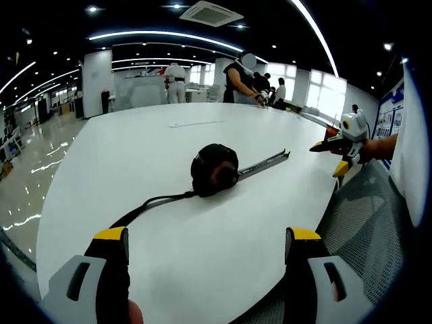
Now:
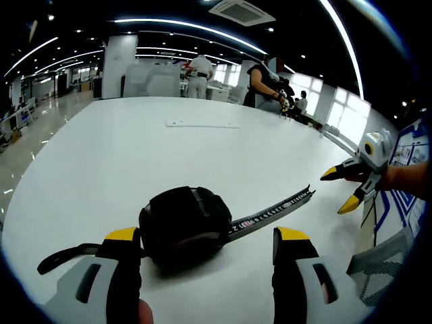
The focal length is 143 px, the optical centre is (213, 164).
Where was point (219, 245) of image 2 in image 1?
[234, 178]
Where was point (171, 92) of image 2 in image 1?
[158, 100]
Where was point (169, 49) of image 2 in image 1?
[143, 59]
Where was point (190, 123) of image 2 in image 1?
[187, 123]
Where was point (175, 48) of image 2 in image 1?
[148, 57]
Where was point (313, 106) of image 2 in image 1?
[290, 91]
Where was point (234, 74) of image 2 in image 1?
[209, 73]
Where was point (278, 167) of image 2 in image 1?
[260, 143]
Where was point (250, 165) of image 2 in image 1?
[240, 143]
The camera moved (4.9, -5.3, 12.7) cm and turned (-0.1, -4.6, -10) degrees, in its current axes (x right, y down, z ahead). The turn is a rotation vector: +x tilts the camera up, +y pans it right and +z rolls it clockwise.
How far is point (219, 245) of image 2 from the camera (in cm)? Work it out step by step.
Match in image 1: (234, 178)
Lens distortion: too large to triangulate
Estimated depth ≈ 13.7 cm
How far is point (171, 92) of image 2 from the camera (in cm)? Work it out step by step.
Match in image 1: (158, 100)
Lens distortion: too large to triangulate
Estimated depth ≈ 95.0 cm
